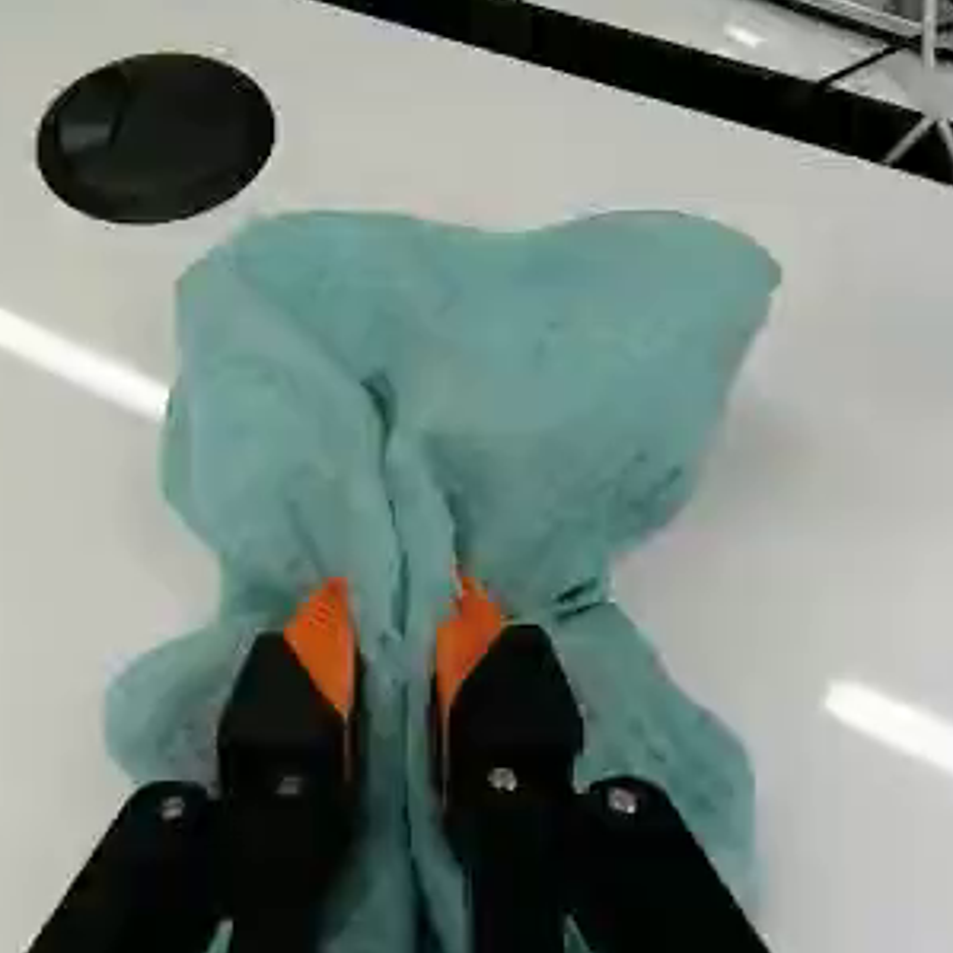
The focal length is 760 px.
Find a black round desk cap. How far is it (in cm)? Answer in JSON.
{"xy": [151, 138], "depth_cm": 28.7}
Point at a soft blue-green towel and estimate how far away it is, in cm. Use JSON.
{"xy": [412, 400], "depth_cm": 16.7}
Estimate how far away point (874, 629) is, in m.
0.21
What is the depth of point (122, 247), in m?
0.27
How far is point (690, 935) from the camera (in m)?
0.10
